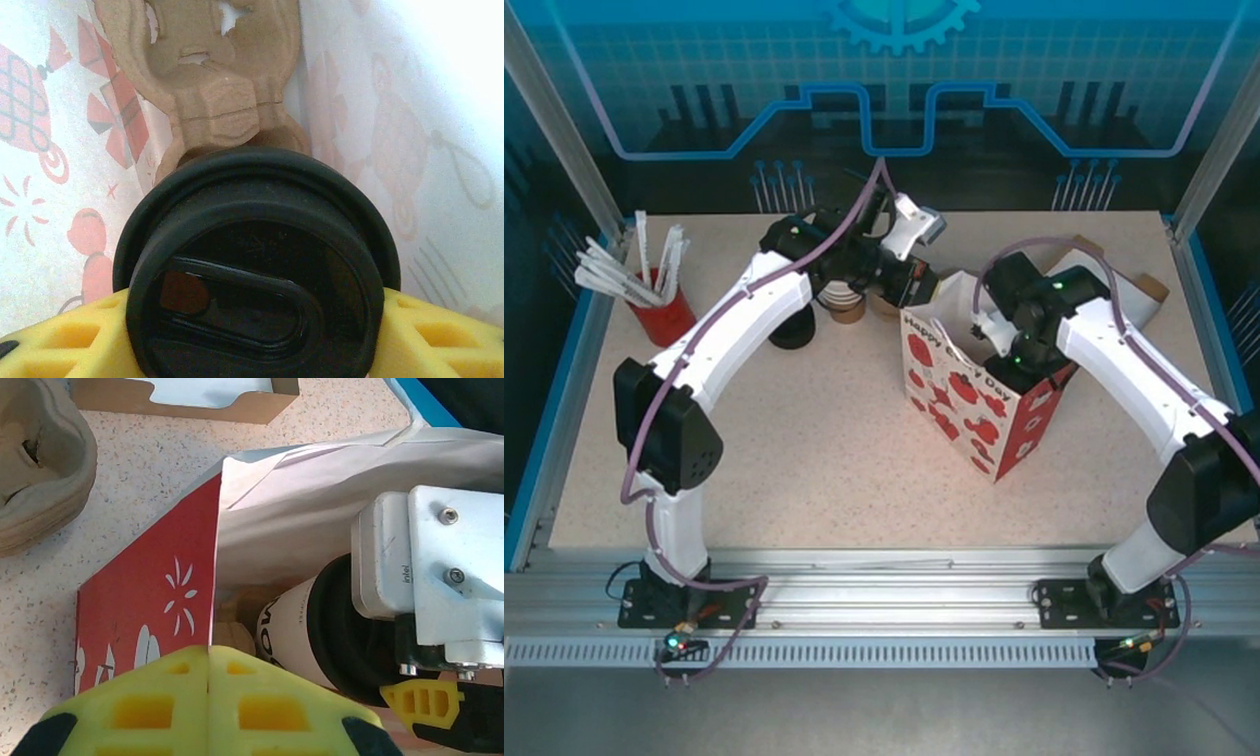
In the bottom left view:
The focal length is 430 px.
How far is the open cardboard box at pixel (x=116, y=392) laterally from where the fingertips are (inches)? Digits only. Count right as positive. -3.1
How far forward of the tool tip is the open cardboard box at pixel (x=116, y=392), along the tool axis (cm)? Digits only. 29.0
